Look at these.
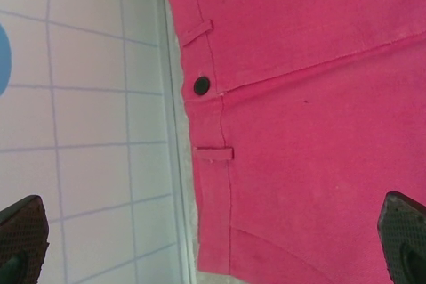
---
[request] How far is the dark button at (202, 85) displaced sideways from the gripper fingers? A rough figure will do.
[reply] 1 cm to the left
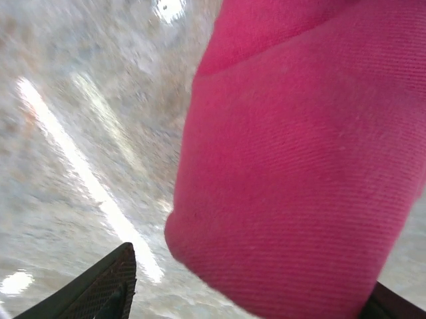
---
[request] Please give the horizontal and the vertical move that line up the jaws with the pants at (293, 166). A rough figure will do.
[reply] 2 cm to the right and 4 cm up
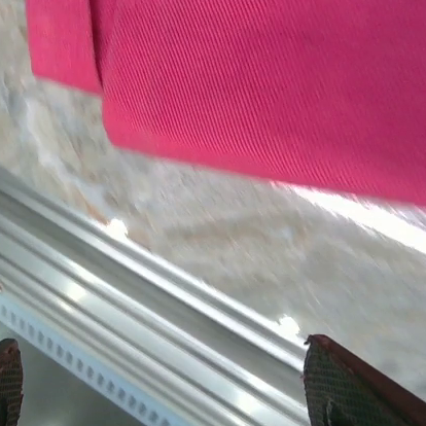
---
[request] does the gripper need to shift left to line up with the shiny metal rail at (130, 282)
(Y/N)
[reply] Y
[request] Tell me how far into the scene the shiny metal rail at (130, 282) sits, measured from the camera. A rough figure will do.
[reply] 27 cm
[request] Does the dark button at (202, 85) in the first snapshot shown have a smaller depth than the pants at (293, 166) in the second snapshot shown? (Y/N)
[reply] N
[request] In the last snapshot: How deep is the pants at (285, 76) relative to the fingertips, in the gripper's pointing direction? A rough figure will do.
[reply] 8 cm
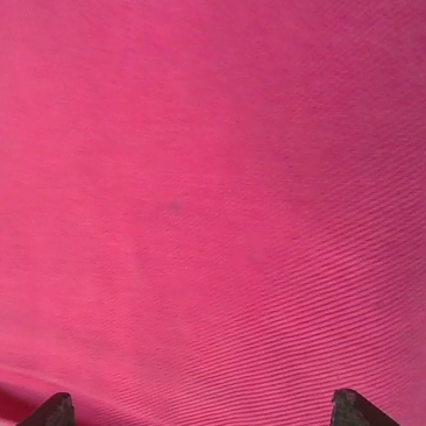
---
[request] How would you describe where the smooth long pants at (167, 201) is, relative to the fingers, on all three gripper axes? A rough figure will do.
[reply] 1 cm to the left, 1 cm up and 9 cm forward
